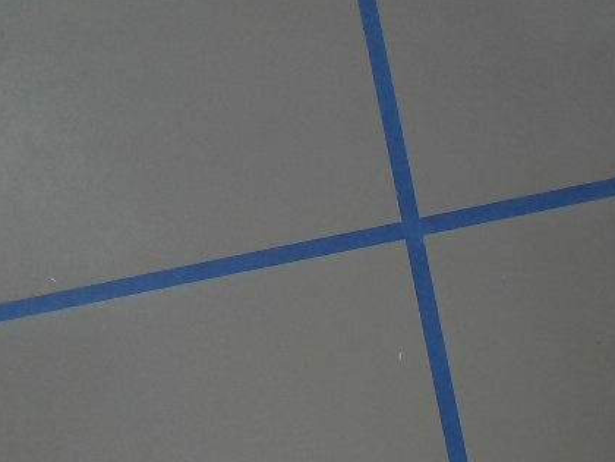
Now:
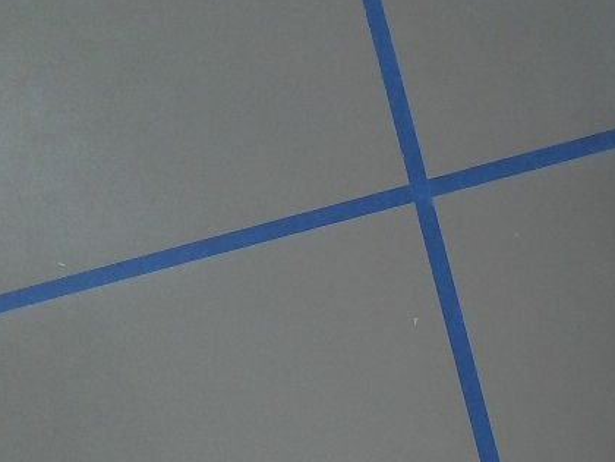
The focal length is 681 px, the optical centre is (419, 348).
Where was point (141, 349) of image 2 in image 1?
[127, 369]
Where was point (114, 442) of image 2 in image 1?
[95, 459]
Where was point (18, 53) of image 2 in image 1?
[23, 69]
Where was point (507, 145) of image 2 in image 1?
[499, 189]
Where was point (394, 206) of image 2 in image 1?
[385, 241]
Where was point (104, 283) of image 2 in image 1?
[94, 301]
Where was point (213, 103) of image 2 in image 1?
[213, 130]
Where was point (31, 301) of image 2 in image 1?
[20, 315]
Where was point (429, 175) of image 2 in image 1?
[421, 214]
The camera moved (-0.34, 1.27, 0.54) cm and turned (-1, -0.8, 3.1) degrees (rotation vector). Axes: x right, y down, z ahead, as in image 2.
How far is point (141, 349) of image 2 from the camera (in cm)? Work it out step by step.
In image 1: (127, 369)
Lens distortion: small
Without the rotation = (127, 369) rotated by (1, 0.8, -3.1) degrees = (140, 372)
Shift in y = 372 - 349 = 23 px
Pixels from centre = 372 - 348 = 24 px
Depth = (focal length × move down - pixels from centre × move ahead) / shift = (681 × 1.27 - 24 × 0.54) / 23 = (864.87 - 12.96) / 23 = 851.91 / 23 = 37.0 cm
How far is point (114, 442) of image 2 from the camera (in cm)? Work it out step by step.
In image 1: (95, 459)
Lens distortion: small
Without the rotation = (95, 459) rotated by (1, 0.8, -3.1) degrees = (114, 463)
Shift in y = 463 - 442 = 21 px
Pixels from centre = 463 - 348 = 115 px
Depth = (focal length × move down - pixels from centre × move ahead) / shift = (681 × 1.27 - 115 × 0.54) / 21 = (864.87 - 62.1) / 21 = 802.77 / 21 = 38.2 cm
